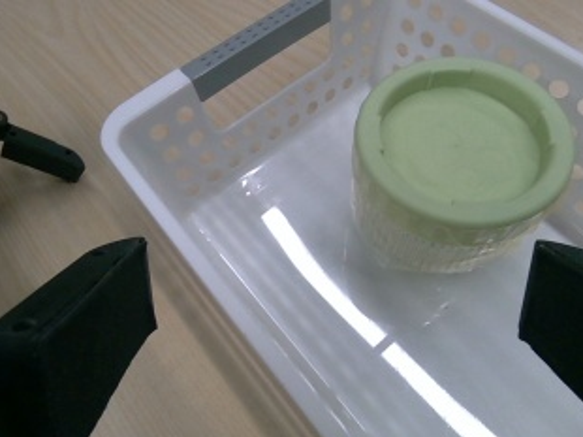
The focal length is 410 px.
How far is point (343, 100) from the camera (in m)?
0.252
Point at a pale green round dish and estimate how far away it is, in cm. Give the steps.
Position in the image: (465, 153)
Opposite edges: (354, 164), (572, 164)
Apparent size = 572 − 354 = 218 px
True size ≈ 7.6 cm
Distance = focal length × true size / apparent size = 410 × 7.6 / 218 = 14.3 cm
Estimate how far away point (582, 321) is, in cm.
7.7
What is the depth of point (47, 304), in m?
0.065
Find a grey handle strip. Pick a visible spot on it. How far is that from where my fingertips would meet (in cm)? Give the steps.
Where the fingertips would meet: at (328, 257), depth ≈ 11.2 cm
Grey handle strip: at (215, 70), depth ≈ 18.0 cm
Forward = object depth − fingertip depth = 18.0 − 11.2 = 6.8 cm
Right of the fingertips ≈ -4.4 cm
Down from the fingertips ≈ -7.7 cm
Distance = √(forward² + right² + down²) = √(6.8² + (-4.4)² + (-7.7)²) = 11.2 cm
